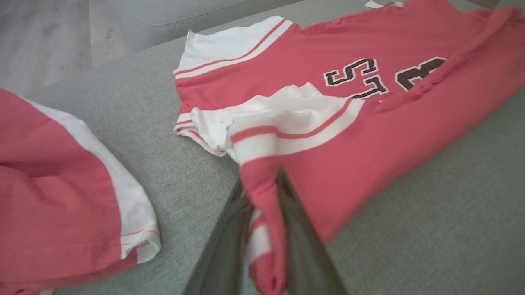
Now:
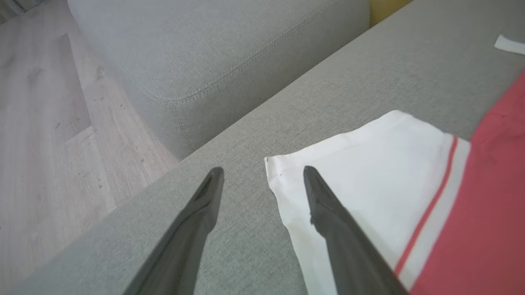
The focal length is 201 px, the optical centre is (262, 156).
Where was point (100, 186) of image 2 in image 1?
hidden
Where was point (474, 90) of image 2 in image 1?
[333, 18]
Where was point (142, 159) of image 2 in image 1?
hidden
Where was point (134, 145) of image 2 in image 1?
hidden
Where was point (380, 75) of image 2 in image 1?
[284, 11]
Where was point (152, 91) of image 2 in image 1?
[142, 19]
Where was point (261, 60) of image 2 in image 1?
[226, 13]
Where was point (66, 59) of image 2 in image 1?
[82, 19]
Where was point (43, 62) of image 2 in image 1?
[61, 19]
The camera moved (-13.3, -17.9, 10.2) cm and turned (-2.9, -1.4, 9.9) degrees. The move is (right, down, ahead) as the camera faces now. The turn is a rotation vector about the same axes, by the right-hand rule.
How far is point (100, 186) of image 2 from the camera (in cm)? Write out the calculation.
In image 1: hidden, so can't triangulate
Depth by eye: about 67.2 cm
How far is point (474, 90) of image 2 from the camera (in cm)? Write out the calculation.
In image 1: (333, 18)
Lens distortion: too large to triangulate
Depth by eye: about 18.6 cm
